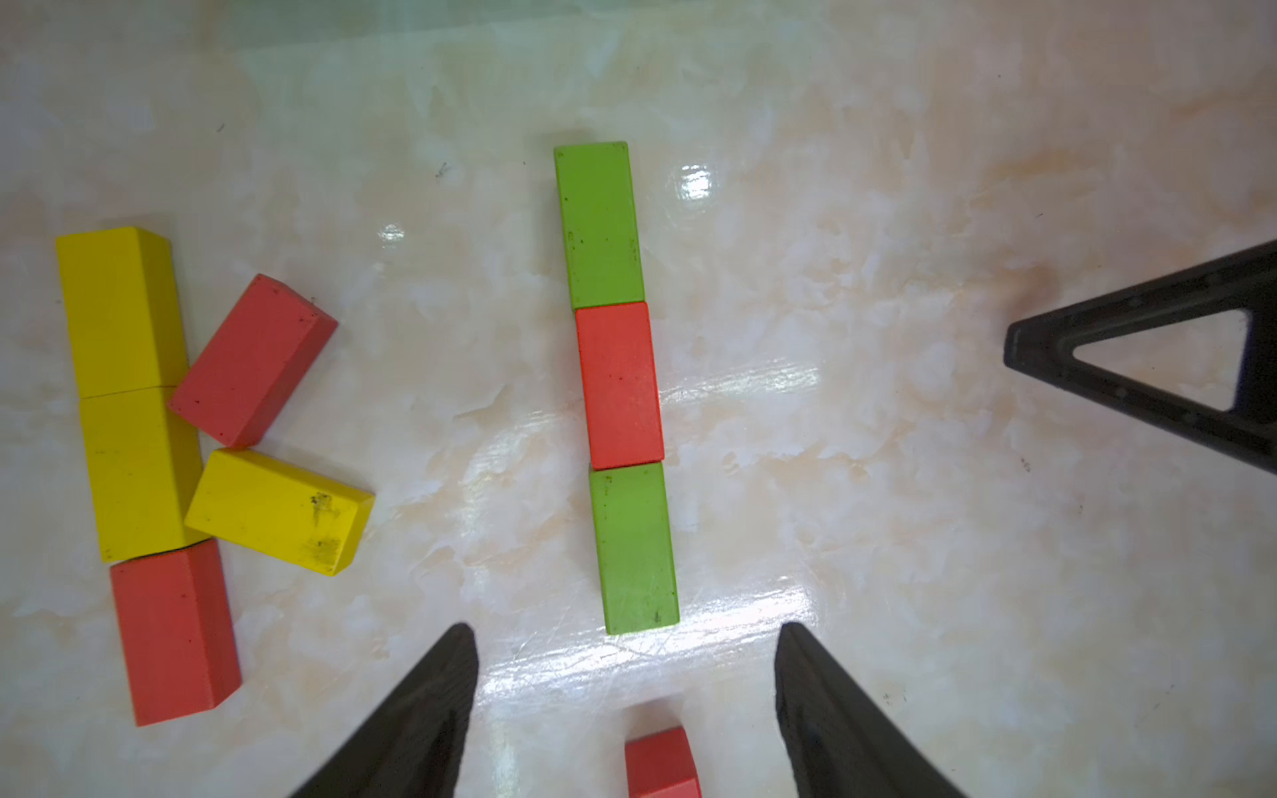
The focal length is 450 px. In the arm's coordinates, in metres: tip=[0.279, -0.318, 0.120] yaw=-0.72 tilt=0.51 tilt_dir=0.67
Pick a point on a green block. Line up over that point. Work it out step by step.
Green block: pixel (635, 548)
Going straight down, the gripper lands at: (610, 535)
Gap right in the image ≈ 0.010 m
Gap up in the image ≈ -0.005 m
Image right, in the arm's axes = (cos(yaw), sin(yaw)) = (cos(-0.72), sin(-0.72)) = (0.752, -0.659)
Image up, in the arm's axes = (-sin(yaw), cos(yaw)) = (0.659, 0.752)
Move = gap right × image right + gap up × image up = 0.010 × (0.752, -0.659) + (-0.005) × (0.659, 0.752) = (0.004, -0.010) m
Target = tip + move = (0.279, -0.318) + (0.004, -0.010) = (0.283, -0.328) m
Length of the move = √(0.004² + (-0.010)²) = 0.011 m
Already lined up (within 0.02 m)? 0.011 < 0.02, so yes
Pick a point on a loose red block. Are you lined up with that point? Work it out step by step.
Loose red block: pixel (662, 763)
Going straight down, the gripper lands at: (610, 535)
Gap right in the image ≈ 0.022 m
Gap up in the image ≈ -0.090 m
Image right, in the arm's axes = (cos(yaw), sin(yaw)) = (cos(-0.72), sin(-0.72)) = (0.752, -0.659)
Image up, in the arm's axes = (-sin(yaw), cos(yaw)) = (0.659, 0.752)
Move = gap right × image right + gap up × image up = 0.022 × (0.752, -0.659) + (-0.090) × (0.659, 0.752) = (-0.043, -0.082) m
Target = tip + move = (0.279, -0.318) + (-0.043, -0.082) = (0.236, -0.400) m
Length of the move = √((-0.043)² + (-0.082)²) = 0.093 m
Lined up (within 0.02 m)? 0.093 ≥ 0.02, so no
